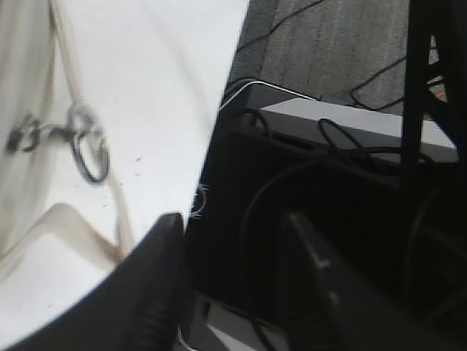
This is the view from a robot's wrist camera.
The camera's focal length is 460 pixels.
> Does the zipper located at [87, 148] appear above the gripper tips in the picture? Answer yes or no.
yes
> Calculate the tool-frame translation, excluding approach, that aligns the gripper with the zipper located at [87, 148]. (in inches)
3 in to the left, 1 in down
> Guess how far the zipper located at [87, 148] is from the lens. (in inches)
10 in
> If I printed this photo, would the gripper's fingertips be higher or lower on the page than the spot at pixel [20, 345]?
higher
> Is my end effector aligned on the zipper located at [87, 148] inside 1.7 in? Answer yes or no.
no
